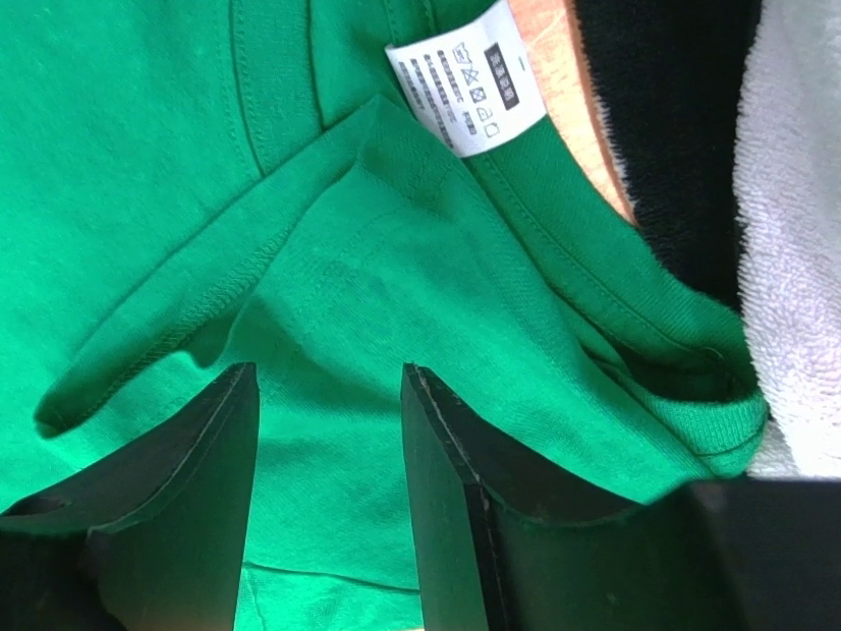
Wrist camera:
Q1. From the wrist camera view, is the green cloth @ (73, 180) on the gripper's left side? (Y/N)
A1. Y.

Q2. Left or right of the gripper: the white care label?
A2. right

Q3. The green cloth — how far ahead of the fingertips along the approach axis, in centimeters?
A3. 6.3

